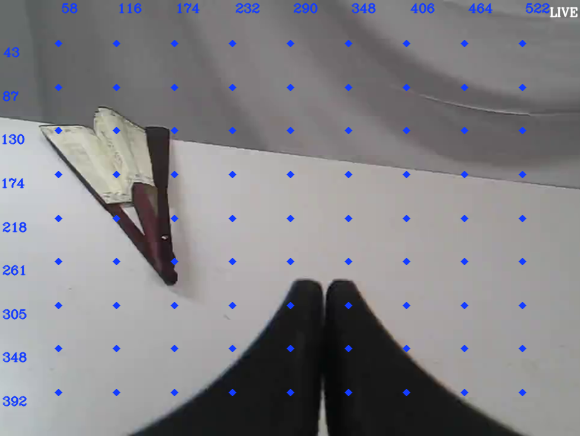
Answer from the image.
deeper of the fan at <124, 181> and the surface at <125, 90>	The surface at <125, 90>
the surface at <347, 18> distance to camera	123cm
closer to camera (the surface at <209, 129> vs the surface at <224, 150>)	The surface at <224, 150>
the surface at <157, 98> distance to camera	139cm
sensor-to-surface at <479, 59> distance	124cm
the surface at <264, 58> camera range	130cm
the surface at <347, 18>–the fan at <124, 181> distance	83cm
